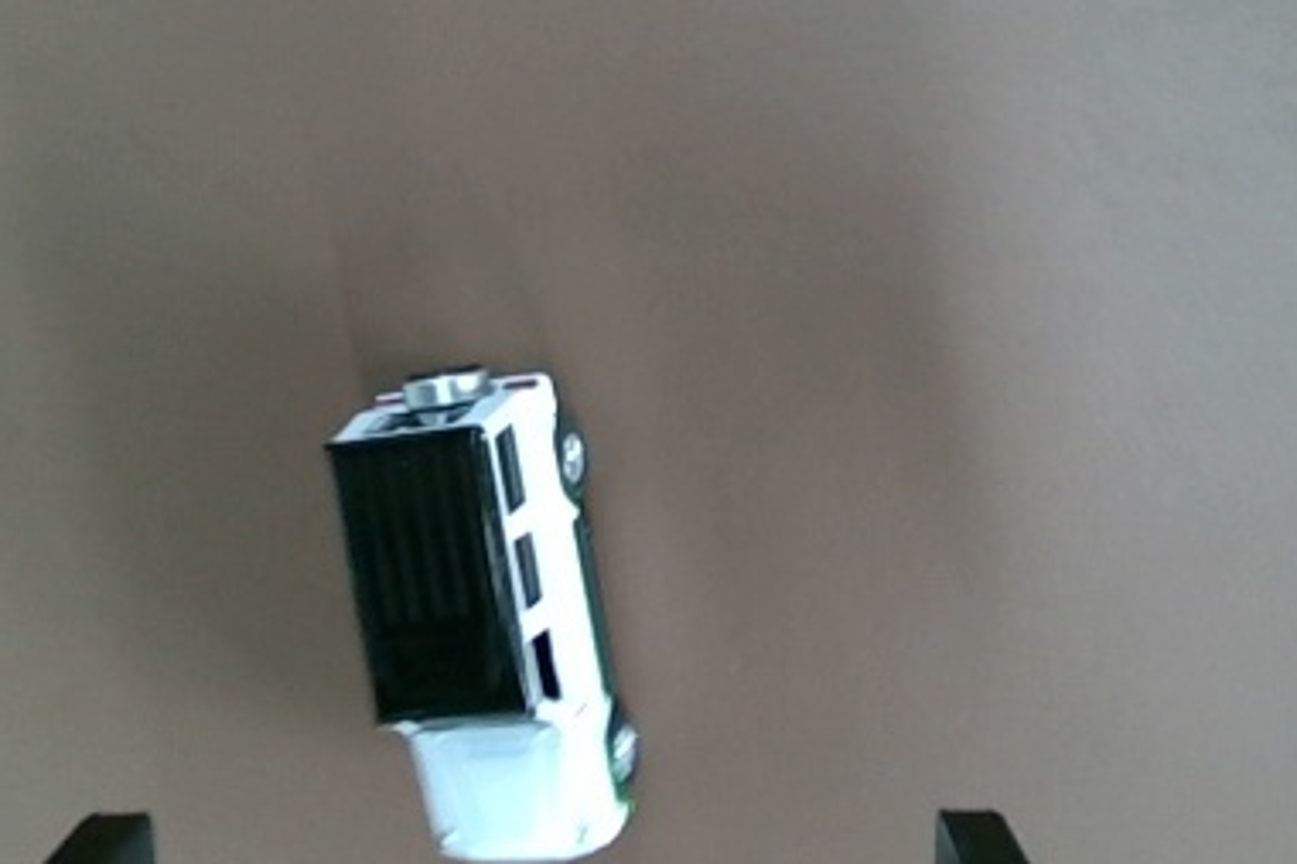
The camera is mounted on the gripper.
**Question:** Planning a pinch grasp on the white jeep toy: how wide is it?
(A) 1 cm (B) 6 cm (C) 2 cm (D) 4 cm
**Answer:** B

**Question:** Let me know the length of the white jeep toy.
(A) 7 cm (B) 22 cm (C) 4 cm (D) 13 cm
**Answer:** D

